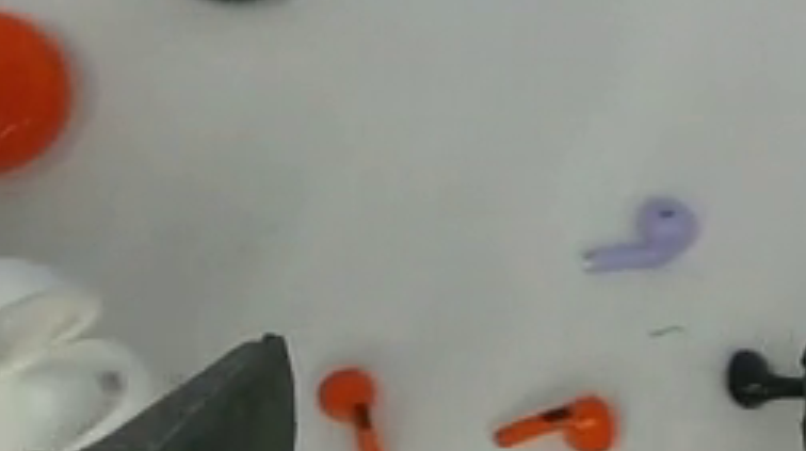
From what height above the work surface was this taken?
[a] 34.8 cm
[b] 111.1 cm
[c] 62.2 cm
a
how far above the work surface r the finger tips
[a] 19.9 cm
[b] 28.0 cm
a
